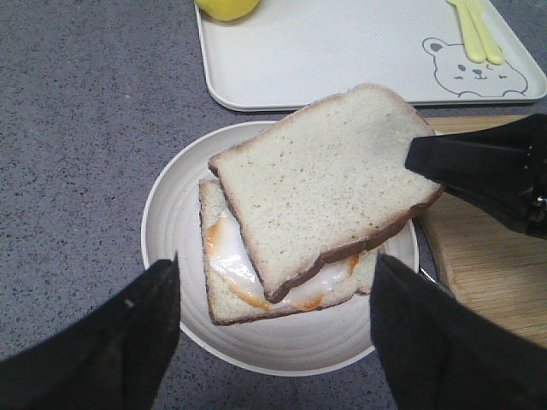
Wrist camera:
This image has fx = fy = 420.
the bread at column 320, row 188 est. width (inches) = 5.4
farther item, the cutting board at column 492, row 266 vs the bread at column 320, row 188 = cutting board
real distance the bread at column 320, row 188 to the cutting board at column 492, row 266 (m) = 0.166
